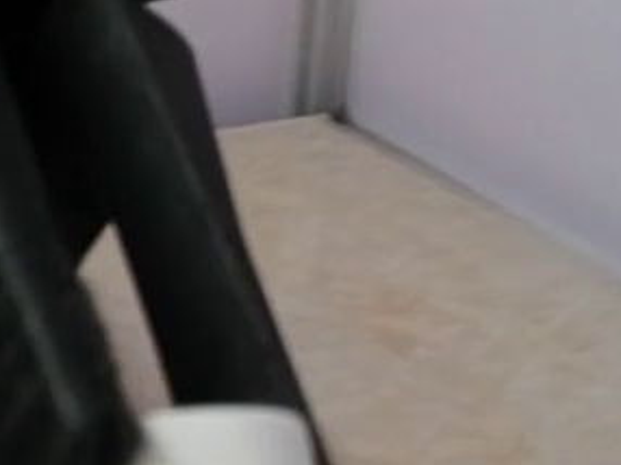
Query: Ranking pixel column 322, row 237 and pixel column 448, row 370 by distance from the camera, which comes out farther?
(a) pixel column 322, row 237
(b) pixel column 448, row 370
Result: a
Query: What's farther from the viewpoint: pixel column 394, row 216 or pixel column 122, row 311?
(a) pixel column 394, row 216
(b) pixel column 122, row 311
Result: a
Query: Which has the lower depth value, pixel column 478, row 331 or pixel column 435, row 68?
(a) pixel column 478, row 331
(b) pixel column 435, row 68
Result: a
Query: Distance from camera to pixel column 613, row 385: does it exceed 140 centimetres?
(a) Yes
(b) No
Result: b
